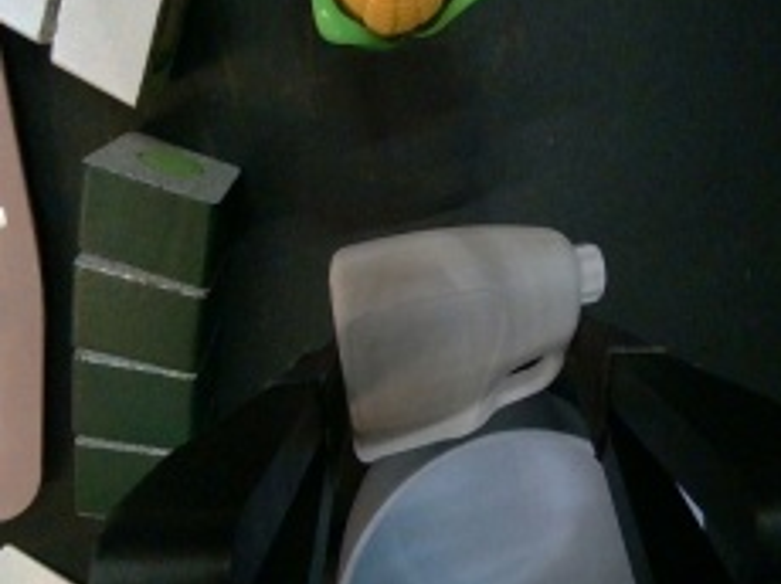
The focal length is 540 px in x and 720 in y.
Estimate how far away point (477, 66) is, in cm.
19.0
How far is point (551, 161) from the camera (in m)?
0.20
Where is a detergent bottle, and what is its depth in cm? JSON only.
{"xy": [460, 341], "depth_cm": 12.2}
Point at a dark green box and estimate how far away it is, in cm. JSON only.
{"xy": [154, 314], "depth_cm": 15.9}
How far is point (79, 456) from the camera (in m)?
0.17
